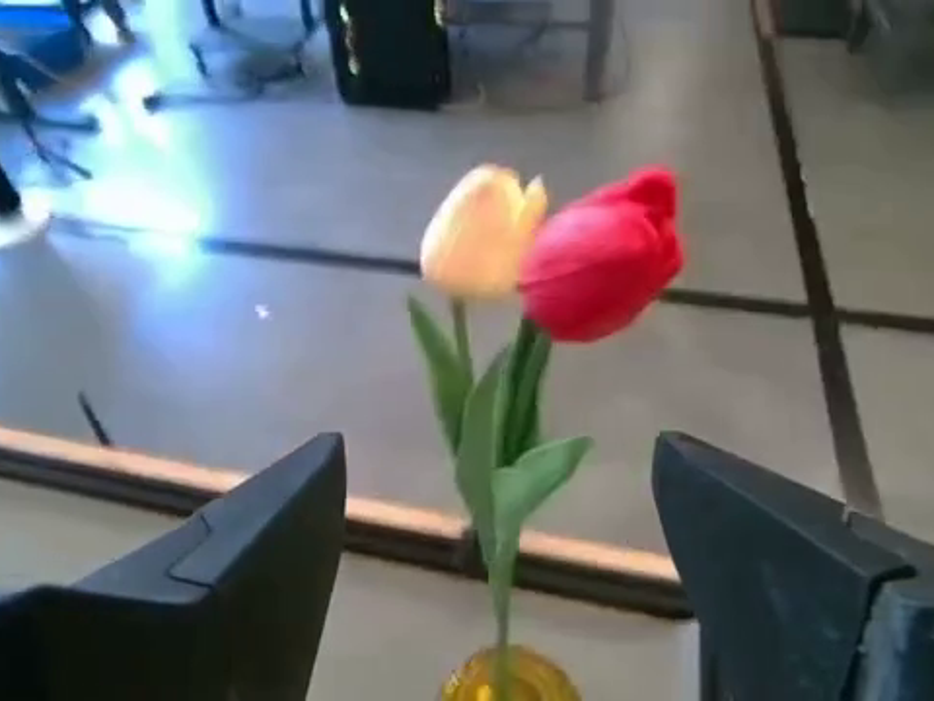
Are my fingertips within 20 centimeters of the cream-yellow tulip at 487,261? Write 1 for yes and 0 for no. 1
